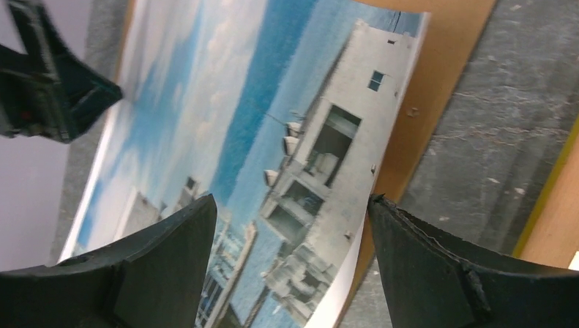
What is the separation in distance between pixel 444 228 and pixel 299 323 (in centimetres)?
10.8

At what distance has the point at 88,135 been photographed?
0.359 m

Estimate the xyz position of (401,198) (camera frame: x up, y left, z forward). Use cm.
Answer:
(-1.8, -5.9, 16.5)

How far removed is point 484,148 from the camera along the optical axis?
145 millimetres

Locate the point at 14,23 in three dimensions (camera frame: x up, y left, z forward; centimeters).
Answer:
(8.8, 17.2, 20.1)

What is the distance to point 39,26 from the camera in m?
0.200

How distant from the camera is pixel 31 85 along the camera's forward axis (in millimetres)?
221

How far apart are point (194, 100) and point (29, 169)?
346 millimetres

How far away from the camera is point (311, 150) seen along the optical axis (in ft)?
0.638

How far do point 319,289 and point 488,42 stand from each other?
158 millimetres

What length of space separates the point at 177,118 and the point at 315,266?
0.166m

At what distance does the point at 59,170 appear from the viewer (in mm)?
470

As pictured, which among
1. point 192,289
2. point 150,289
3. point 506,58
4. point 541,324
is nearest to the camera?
point 541,324

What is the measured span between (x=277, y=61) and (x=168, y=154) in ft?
0.422

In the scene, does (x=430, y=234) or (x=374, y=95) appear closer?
(x=430, y=234)

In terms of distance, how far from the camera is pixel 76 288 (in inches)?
2.16

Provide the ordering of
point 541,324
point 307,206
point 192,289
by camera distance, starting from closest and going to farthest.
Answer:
1. point 541,324
2. point 192,289
3. point 307,206

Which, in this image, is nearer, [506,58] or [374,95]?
[506,58]

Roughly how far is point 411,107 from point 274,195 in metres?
0.099

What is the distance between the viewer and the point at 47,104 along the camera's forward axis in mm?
228

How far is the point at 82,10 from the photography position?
0.389 metres

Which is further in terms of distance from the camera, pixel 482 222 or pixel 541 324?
pixel 482 222

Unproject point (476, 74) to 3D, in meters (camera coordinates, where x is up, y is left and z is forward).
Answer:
(0.042, -0.088, 0.147)
